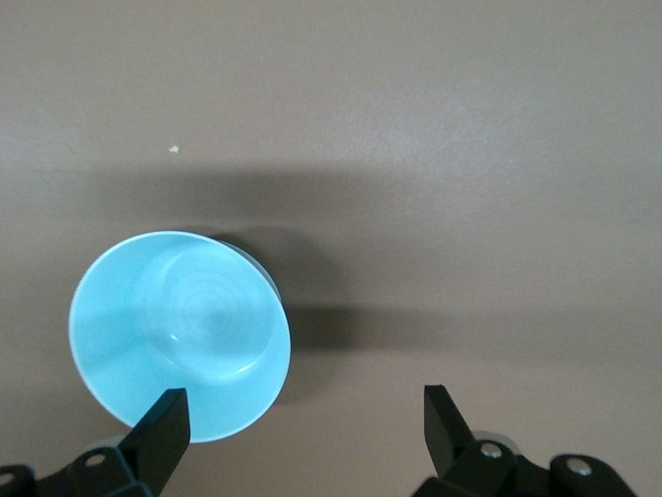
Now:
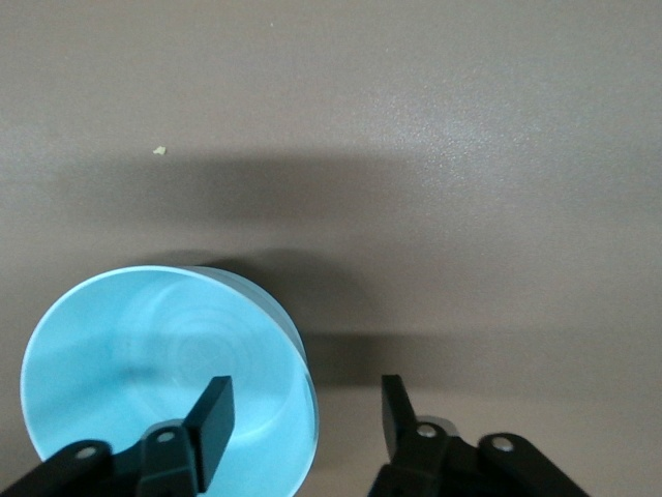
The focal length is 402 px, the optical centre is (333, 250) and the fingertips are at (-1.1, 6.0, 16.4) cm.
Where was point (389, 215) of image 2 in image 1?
[374, 215]
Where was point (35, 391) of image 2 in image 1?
[82, 347]
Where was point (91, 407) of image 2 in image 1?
[124, 358]
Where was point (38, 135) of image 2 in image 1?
[78, 133]
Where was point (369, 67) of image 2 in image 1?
[361, 80]
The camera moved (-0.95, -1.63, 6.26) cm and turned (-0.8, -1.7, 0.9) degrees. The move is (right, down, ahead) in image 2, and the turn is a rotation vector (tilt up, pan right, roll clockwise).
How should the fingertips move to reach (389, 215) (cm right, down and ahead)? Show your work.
Same point in image 1: (374, 215)
Lens distortion: small
Corrected for the turn = (374, 215) rotated by (0.8, 1.7, -0.9) degrees = (386, 208)
Parallax in y = 208 - 215 = -7 px, too small to triangulate
Estimated depth ~ 18.2 cm
Right of the camera = (x - centre x) * depth / focal length = (389 - 333) * 18.2 / 402 = 2.5 cm
Down from the camera = (y - centre y) * depth / focal length = (215 - 250) * 18.2 / 402 = -1.6 cm
From the fingertips = (right, down, depth) - fingertips = (2.5, -1.6, 18.2) - (-1.1, 6.0, 16.4) = (3.6, -7.6, 1.8) cm
Between the fingers? no
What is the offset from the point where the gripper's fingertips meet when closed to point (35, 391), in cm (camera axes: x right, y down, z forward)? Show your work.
Same point in image 1: (82, 347)
Lens distortion: small
Corrected for the turn = (82, 347) rotated by (0.8, 1.7, -0.9) degrees = (101, 343)
Parallax in x = 101 - 35 = 66 px
Pixels from centre = 101 - 333 = -232 px
Depth = (focal length * move right - pixels from centre * move ahead) / parallax = (402 * (-0.95) - (-232) * 6.26) / 66 = (-381.9 - (-1452.32)) / 66 = 1070.42 / 66 = 16.2 cm
Right of the camera ~ -12.2 cm
Down from the camera ~ 5.8 cm
From the fingertips = (right, down, depth) - fingertips = (-12.2, 5.8, 16.2) - (-1.1, 6.0, 16.4) = (-11.1, -0.2, -0.2) cm
Between the fingers? no
